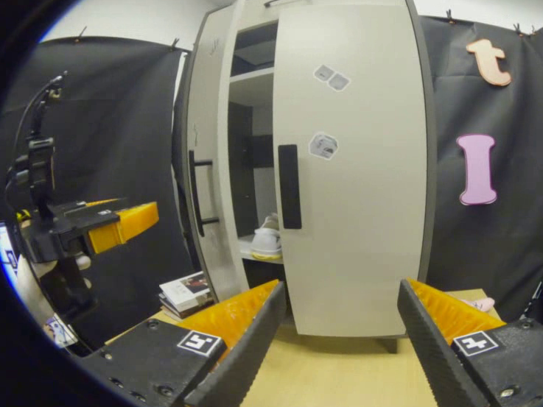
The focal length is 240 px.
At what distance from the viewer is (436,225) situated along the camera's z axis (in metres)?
0.769

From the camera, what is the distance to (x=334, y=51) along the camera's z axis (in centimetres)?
30.3

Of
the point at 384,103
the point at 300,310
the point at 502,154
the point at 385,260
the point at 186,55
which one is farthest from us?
the point at 186,55

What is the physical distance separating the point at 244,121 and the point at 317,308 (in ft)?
2.083

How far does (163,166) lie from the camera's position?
1.161 meters

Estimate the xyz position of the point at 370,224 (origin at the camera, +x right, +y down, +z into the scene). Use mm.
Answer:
(159, 39, 355)

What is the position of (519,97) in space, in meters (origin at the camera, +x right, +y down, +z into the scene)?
(0.931, -0.490, 0.433)

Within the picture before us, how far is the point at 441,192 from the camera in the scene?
0.736 metres

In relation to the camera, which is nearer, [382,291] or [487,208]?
[382,291]

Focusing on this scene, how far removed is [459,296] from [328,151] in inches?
33.46

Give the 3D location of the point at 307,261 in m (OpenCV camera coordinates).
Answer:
(0.061, 0.119, 0.409)

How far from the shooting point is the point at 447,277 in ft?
2.540

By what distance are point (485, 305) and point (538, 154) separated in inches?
28.40

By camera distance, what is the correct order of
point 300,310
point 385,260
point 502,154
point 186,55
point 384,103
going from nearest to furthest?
1. point 384,103
2. point 385,260
3. point 300,310
4. point 502,154
5. point 186,55

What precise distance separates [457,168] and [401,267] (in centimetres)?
64.3

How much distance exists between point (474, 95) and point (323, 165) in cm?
82.3

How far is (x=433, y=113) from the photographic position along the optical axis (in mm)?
280

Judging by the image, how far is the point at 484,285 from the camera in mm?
683

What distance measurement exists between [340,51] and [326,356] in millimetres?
774

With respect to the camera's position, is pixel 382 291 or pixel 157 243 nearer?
pixel 382 291

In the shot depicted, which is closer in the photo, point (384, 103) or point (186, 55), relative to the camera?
point (384, 103)

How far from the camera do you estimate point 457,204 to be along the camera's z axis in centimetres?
70.9

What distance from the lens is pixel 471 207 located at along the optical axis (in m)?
0.678
